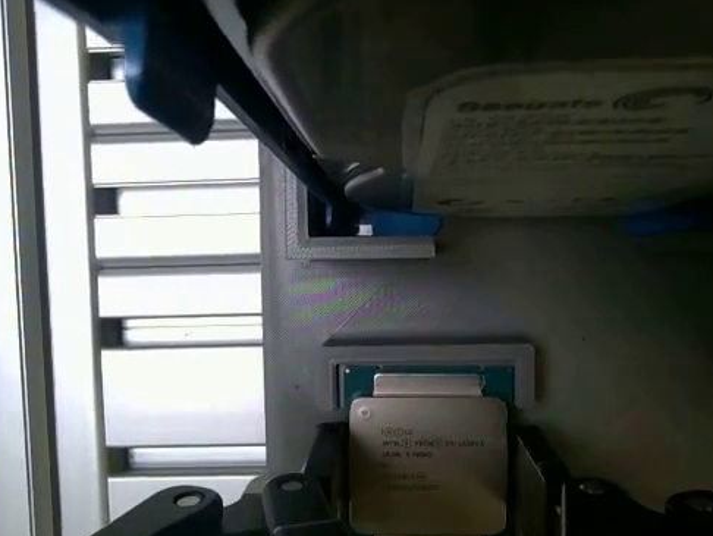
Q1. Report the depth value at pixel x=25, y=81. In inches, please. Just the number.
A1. 7.0

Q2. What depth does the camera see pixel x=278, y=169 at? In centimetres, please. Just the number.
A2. 16.7

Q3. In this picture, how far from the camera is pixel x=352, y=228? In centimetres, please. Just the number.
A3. 15.2

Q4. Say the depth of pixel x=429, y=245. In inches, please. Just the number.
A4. 4.8

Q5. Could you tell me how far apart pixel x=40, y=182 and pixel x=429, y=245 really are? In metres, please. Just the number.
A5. 0.127

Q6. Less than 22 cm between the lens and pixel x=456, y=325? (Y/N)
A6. Y.

